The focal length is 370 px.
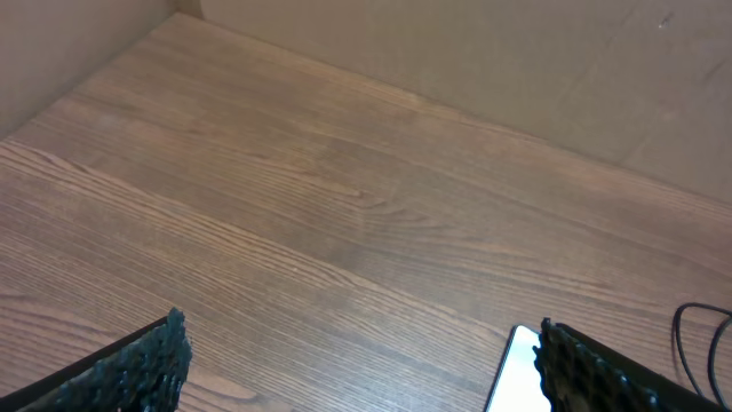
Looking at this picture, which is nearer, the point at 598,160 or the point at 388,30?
the point at 388,30

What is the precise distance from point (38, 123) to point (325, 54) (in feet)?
1.469

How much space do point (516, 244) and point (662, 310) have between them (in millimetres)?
213

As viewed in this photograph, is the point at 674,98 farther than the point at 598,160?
No

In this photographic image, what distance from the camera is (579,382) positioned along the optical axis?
8.0 cm

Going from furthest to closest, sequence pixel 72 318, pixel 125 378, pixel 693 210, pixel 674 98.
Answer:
1. pixel 693 210
2. pixel 674 98
3. pixel 72 318
4. pixel 125 378

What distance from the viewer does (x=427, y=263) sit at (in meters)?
0.485

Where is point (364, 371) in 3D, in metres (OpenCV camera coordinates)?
(-0.003, 0.176, 0.398)

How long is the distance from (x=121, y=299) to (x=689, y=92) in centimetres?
79.5

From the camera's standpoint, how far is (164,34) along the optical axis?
2.185 feet

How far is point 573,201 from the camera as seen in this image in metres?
0.589

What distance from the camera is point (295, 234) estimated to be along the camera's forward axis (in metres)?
0.479

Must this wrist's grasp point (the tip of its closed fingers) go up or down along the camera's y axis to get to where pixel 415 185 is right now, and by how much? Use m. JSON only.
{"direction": "up", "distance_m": 0.065}

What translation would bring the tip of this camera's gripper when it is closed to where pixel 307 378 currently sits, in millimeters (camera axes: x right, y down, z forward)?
(-62, 145, 291)

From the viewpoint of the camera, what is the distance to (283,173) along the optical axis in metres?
0.531

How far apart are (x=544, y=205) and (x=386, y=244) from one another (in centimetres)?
26.9

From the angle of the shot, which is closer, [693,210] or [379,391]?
[379,391]

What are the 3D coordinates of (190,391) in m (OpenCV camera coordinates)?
(-0.174, 0.182, 0.363)

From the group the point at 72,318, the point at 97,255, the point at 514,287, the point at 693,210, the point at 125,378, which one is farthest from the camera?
the point at 693,210

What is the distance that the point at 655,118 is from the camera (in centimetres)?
57.7

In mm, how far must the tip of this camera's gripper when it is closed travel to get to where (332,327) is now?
343

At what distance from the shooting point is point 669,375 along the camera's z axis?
0.450 metres

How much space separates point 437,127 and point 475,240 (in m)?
0.221

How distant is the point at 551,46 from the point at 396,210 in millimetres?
338

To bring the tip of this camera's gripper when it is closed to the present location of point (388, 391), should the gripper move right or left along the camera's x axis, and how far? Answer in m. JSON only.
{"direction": "right", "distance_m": 0.023}

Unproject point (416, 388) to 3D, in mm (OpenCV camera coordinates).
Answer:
(53, 194, 397)

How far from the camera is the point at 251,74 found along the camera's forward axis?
0.640m
